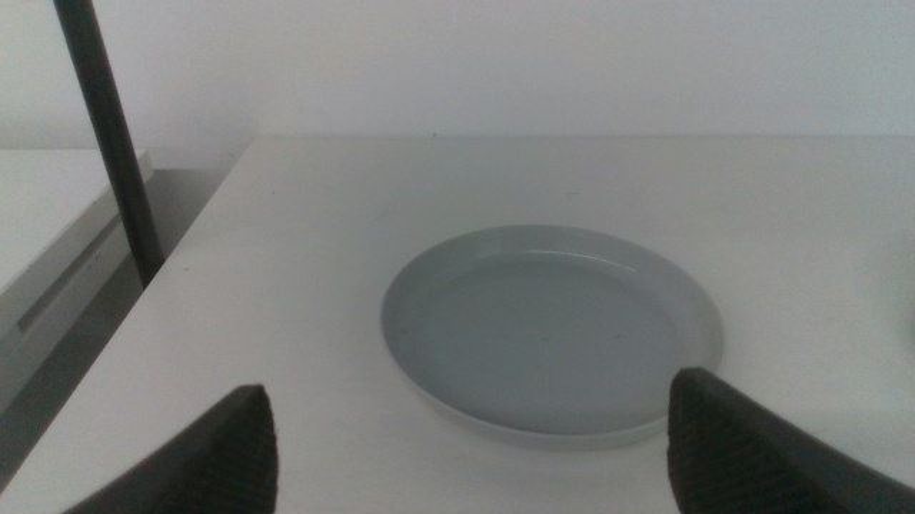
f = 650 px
For alignment with the dark pole @ (140, 244), the direction of travel is left.
In the pointing direction, the distance still to close between the jaws and the grey bowl @ (548, 321) is 9.7 in.
The along-axis distance from the fingertips to the dark pole @ (140, 244) works out to 11.8 in.
In this image, the grey bowl @ (548, 321) sits on the gripper's right.
